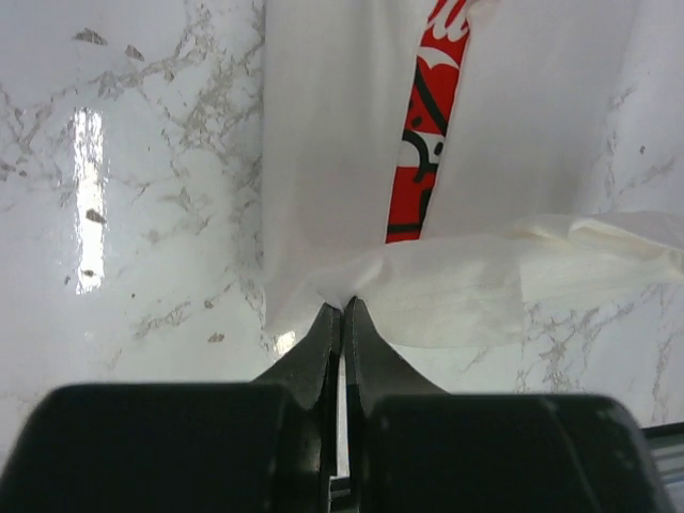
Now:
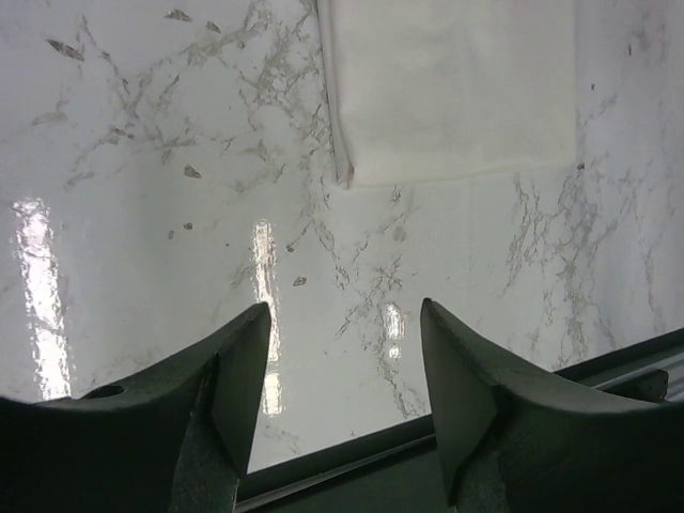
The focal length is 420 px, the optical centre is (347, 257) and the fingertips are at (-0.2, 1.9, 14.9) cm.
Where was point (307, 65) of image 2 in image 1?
[253, 105]
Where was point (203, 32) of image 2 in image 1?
[121, 59]
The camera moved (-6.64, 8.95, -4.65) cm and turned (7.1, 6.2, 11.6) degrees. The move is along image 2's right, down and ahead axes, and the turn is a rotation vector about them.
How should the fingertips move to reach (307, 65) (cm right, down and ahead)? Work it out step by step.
Match in image 1: (253, 105)
Lens distortion: small
With the camera's turn undone = (253, 105) rotated by (-7.1, -6.2, -11.6) degrees = (184, 183)
Disparity in x = 184 - 307 = -123 px
Pixels from centre = 184 - 347 = -163 px
Depth = (focal length * move right - pixels from centre * move ahead) / disparity = (420 * (-6.64) - (-163) * (-4.65)) / (-123) = (-2788.8 - 757.95) / (-123) = -3546.75 / (-123) = 28.8 cm
Right of the camera = (x - centre x) * depth / focal length = (307 - 347) * 28.8 / 420 = -2.7 cm
Down from the camera = (y - centre y) * depth / focal length = (65 - 257) * 28.8 / 420 = -13.2 cm
Offset = (right, down, depth) - fingertips = (-2.7, -13.2, 28.8) - (-0.2, 1.9, 14.9) = (-2.5, -15.1, 13.9) cm
Is that point where the fingertips would close? no
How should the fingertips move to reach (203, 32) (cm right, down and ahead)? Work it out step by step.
Match in image 1: (121, 59)
Lens distortion: small
With the camera's turn undone = (121, 59) rotated by (-7.1, -6.2, -11.6) degrees = (39, 162)
Disparity in x = 39 - 203 = -164 px
Pixels from centre = 39 - 347 = -308 px
Depth = (focal length * move right - pixels from centre * move ahead) / disparity = (420 * (-6.64) - (-308) * (-4.65)) / (-164) = (-2788.8 - 1432.2) / (-164) = -4221 / (-164) = 25.7 cm
Right of the camera ~ -9.0 cm
Down from the camera ~ -14.0 cm
Offset = (right, down, depth) - fingertips = (-9.0, -14.0, 25.7) - (-0.2, 1.9, 14.9) = (-8.8, -15.9, 10.8) cm
Is that point where the fingertips would close? no
